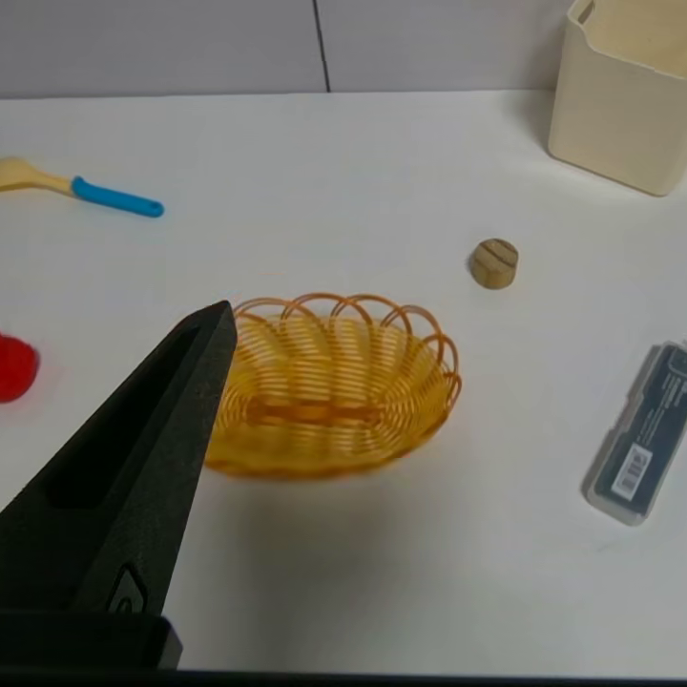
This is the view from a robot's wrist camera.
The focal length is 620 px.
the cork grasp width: 1.3 inches
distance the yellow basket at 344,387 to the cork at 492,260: 5.5 inches
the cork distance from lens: 17.4 inches
